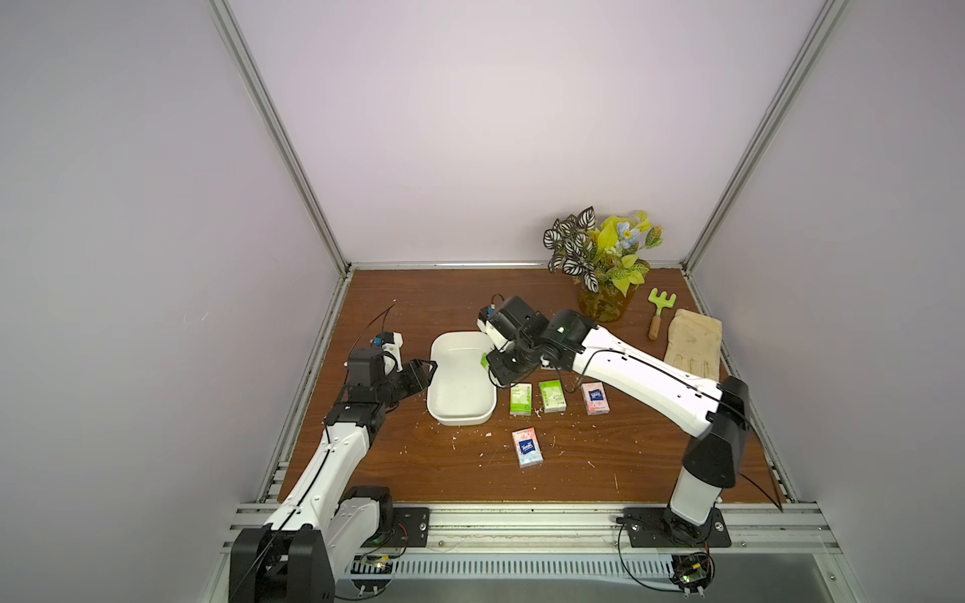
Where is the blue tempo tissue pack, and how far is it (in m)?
(528, 450), 0.825 m
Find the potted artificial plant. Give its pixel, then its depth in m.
(605, 263), 0.932 m
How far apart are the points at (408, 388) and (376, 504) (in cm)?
21.1
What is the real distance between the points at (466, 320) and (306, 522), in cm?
71.7
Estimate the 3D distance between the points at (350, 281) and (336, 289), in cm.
6.9
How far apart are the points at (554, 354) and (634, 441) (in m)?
0.493
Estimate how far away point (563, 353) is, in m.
0.512
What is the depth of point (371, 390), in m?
0.647
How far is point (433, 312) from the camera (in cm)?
112.1
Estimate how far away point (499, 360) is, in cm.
67.2
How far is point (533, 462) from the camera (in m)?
0.814
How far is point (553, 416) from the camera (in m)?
0.903
